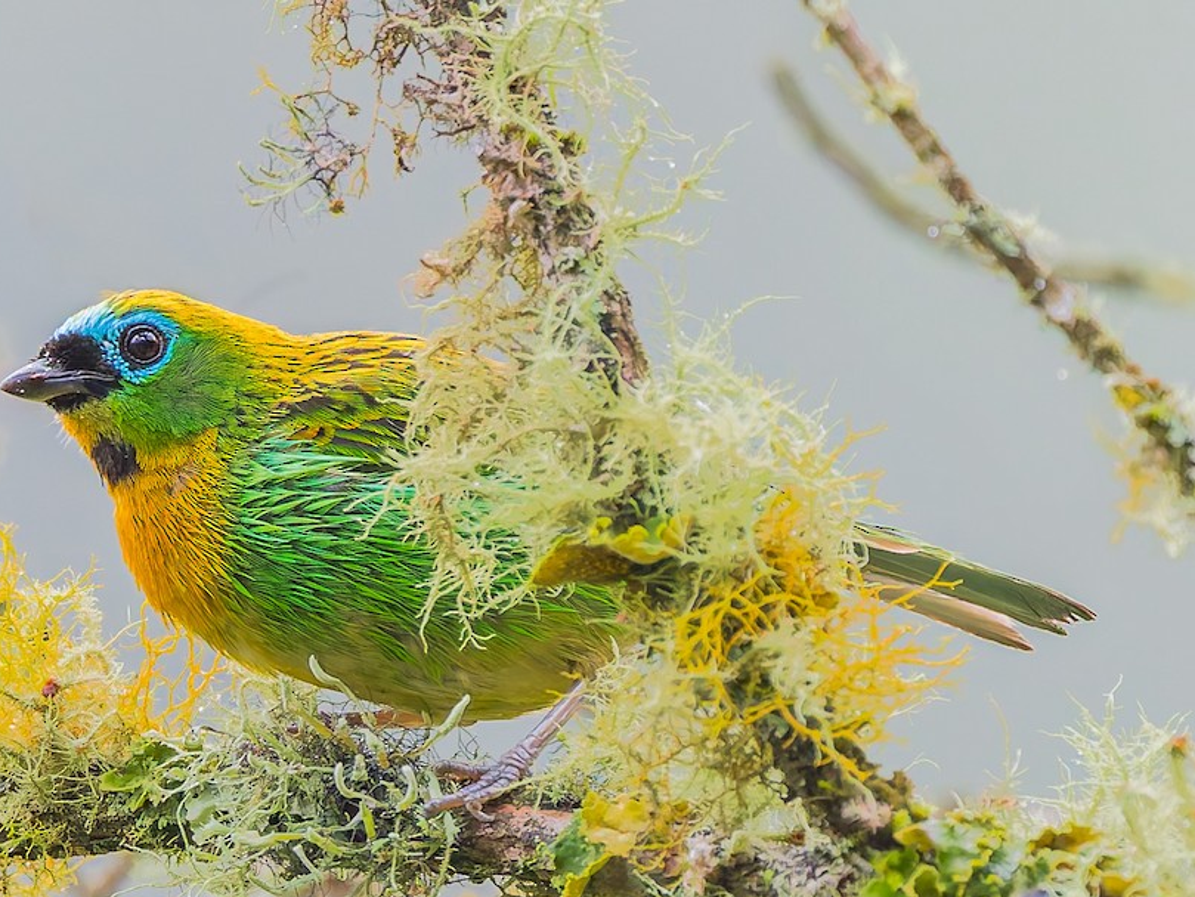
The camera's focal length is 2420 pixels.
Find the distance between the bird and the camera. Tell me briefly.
Close to 28.1 centimeters.

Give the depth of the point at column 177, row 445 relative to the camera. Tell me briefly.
Somewhere near 29.9 centimeters.

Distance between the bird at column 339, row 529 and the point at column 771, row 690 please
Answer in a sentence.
I get 8.7 centimeters.

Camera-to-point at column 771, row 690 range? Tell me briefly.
20.6 centimeters.

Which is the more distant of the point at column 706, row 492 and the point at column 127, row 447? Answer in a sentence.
The point at column 127, row 447 lies farther out.

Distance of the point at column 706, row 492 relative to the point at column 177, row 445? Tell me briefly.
~11.0 centimeters

